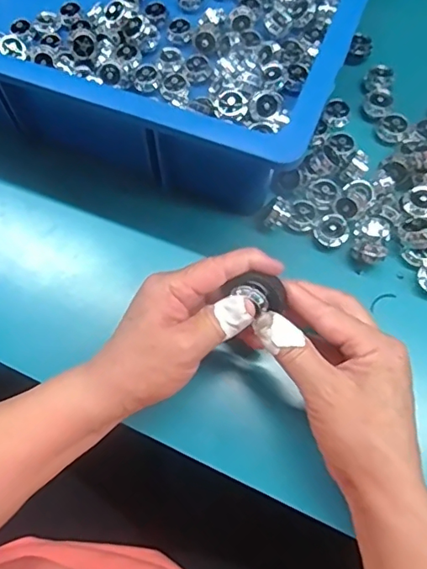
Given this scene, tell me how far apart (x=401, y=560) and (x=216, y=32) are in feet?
1.39

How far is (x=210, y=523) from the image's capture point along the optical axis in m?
0.53

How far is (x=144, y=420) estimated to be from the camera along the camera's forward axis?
0.38 metres

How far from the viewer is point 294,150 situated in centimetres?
33.5

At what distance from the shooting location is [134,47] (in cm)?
47.4

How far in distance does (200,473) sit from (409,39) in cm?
49.3

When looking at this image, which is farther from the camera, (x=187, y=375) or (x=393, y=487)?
(x=187, y=375)

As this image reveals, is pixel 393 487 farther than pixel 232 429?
No

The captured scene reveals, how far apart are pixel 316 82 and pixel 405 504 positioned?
0.25m

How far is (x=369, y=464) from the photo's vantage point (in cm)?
29.8

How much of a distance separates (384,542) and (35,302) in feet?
0.93

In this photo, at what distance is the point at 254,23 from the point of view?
490 mm

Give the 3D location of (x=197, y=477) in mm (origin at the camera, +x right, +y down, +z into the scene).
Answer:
(-20, 199, 552)

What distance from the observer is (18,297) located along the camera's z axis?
1.340 feet

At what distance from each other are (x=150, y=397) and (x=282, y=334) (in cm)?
8.9

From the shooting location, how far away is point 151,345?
32.1 cm

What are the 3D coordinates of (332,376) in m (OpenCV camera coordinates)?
(0.066, 0.053, 0.318)

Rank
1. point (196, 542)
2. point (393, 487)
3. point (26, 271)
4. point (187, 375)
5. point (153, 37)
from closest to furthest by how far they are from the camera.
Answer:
1. point (393, 487)
2. point (187, 375)
3. point (26, 271)
4. point (153, 37)
5. point (196, 542)

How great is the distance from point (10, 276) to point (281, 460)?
0.25 m

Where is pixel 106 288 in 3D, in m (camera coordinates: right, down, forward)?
(-0.087, 0.003, 0.416)

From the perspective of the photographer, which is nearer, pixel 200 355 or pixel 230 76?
pixel 200 355

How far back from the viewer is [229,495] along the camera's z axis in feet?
1.76

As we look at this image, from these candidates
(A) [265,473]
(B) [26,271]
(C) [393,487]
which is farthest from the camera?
(B) [26,271]
